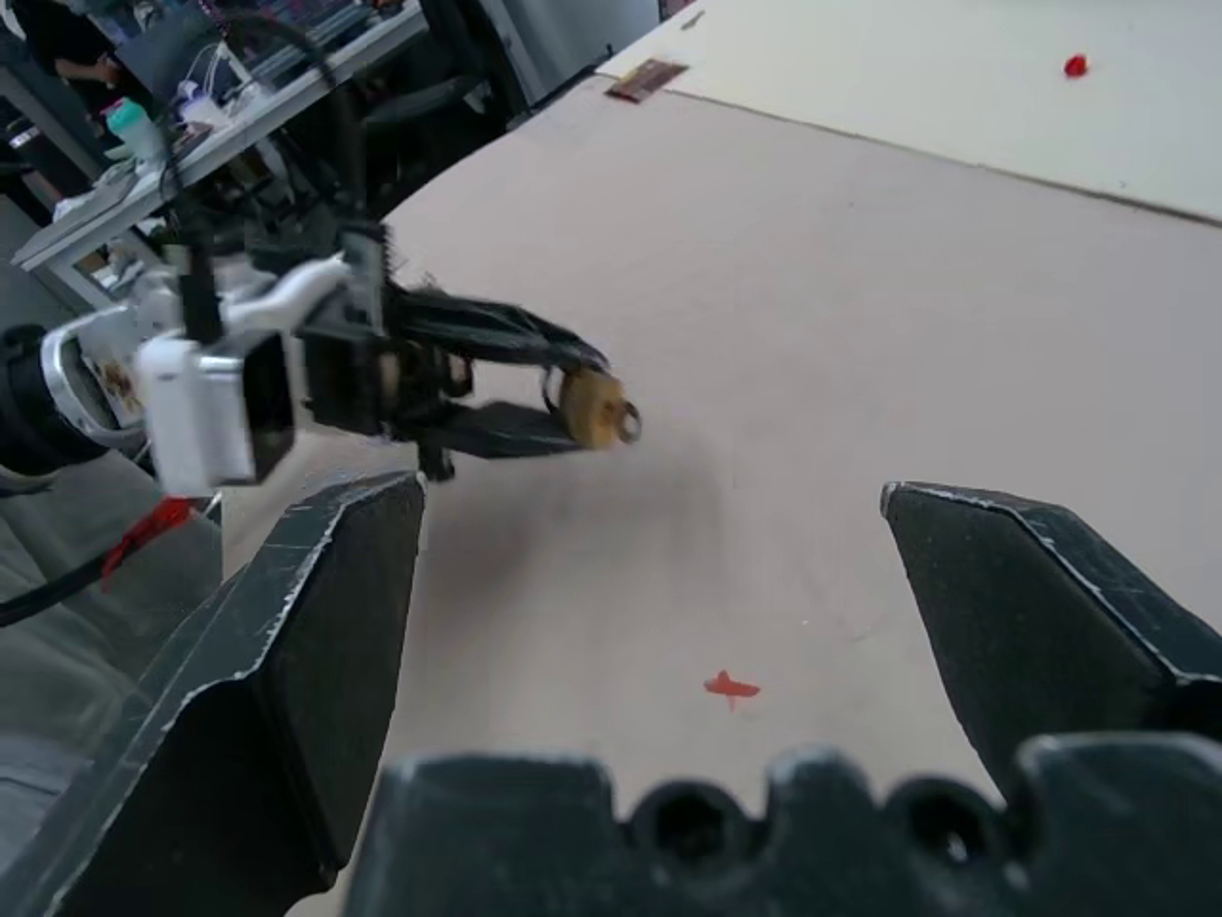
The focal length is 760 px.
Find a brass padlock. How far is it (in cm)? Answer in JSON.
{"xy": [594, 407], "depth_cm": 25.6}
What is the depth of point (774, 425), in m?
0.284
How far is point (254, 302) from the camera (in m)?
0.228
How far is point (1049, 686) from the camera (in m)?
0.070
